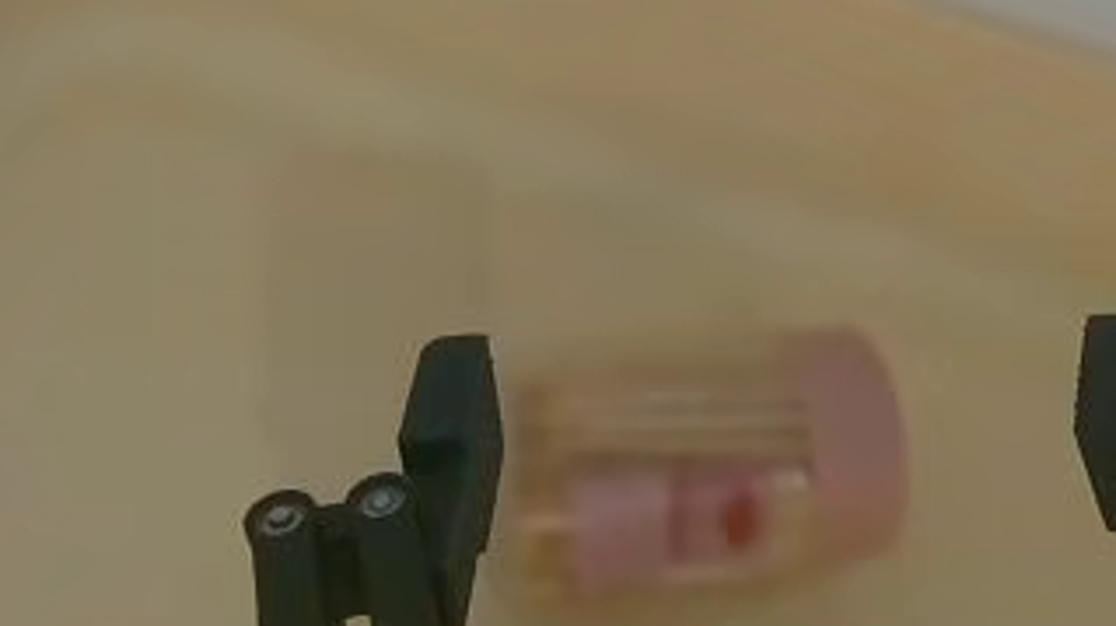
For the small bottle, the width is 5 centimeters.
Measured end to end, the small bottle is approximately 8 centimeters.
